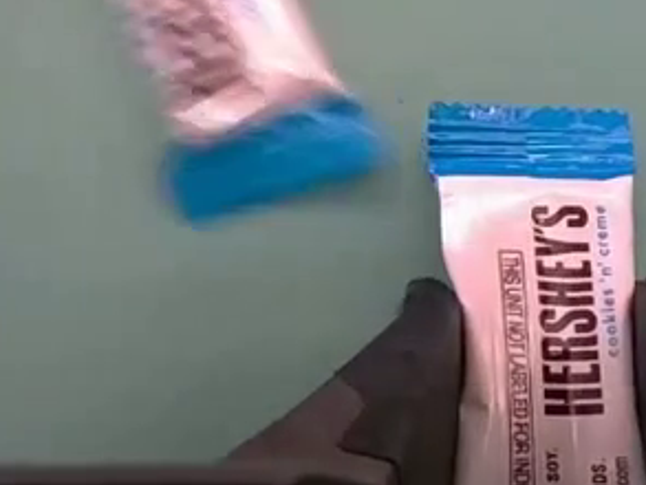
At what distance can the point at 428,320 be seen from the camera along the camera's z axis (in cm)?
9.1

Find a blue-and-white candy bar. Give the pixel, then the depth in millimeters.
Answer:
(536, 316), 96 millimeters

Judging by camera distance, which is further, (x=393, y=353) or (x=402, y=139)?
(x=402, y=139)

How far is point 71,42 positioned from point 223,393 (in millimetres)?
71

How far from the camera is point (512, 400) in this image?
95mm

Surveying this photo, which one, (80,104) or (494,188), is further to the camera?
(80,104)

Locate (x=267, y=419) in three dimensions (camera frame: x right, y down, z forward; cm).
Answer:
(-0.8, 2.7, 11.5)

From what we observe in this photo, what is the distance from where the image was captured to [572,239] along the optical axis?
9.7cm

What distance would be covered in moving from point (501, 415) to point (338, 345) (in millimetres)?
31

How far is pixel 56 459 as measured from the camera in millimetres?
118

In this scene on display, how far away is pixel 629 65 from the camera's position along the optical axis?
12.4 cm

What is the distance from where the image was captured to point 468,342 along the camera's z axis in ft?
0.319

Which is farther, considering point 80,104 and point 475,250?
point 80,104

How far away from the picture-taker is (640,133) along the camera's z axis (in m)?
0.119

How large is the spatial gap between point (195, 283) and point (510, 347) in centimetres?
5.4

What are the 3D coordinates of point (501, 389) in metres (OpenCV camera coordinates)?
(0.024, 0.020, 0.096)

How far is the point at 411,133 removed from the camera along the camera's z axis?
126 millimetres
